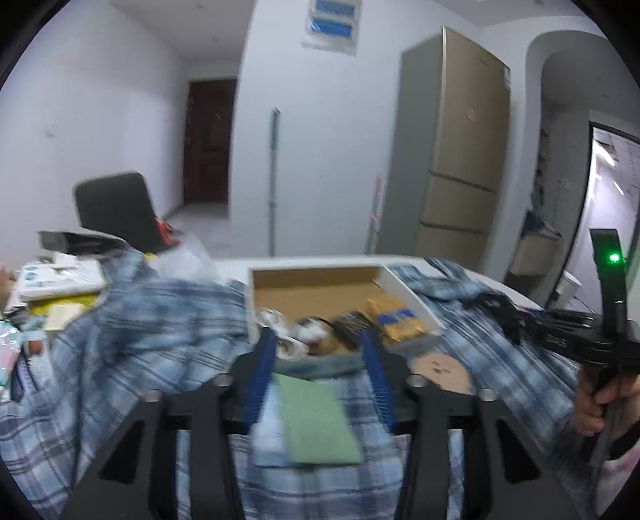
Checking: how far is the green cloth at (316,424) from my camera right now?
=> 174 millimeters from the camera.
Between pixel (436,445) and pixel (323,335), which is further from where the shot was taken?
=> Pixel (323,335).
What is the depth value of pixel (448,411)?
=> 62 millimeters or so.
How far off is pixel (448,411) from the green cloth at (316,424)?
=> I get 145 millimeters.
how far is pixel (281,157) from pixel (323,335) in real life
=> Around 1230 millimeters.
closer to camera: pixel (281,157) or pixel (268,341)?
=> Pixel (268,341), I think.
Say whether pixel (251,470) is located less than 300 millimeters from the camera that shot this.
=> Yes
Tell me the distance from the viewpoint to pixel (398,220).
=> 1330 millimeters.
